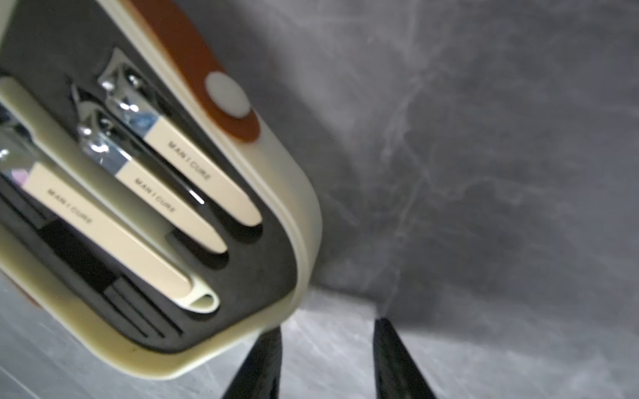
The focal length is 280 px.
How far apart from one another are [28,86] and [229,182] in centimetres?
5.4

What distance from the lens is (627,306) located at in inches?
3.37

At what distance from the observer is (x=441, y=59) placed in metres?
0.066

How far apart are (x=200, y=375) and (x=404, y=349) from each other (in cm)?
10.5

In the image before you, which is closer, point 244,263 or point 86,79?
point 86,79

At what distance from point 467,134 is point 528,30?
2.4cm

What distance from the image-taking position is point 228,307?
0.098m

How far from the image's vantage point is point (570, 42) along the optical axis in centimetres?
6.1

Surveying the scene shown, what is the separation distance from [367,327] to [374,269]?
0.025 m

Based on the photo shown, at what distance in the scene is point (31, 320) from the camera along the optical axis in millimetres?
150

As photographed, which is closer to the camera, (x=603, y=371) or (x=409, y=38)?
(x=409, y=38)

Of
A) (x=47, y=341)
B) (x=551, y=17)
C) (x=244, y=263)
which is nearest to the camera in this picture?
(x=551, y=17)

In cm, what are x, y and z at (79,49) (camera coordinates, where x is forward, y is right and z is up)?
(6.2, -5.5, 3.2)

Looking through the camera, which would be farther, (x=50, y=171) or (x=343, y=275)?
(x=343, y=275)

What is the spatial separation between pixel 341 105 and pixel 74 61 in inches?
2.55

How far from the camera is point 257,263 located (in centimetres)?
8.8

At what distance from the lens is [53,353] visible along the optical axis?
160mm

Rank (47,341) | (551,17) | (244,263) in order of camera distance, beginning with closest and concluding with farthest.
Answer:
(551,17)
(244,263)
(47,341)

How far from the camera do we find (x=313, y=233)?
0.084m

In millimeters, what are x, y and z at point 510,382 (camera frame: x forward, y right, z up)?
(106, 66, -59)

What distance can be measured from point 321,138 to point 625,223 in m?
0.080

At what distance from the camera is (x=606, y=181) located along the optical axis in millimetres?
72

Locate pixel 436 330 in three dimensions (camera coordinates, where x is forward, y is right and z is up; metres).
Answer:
(0.102, 0.040, -0.041)
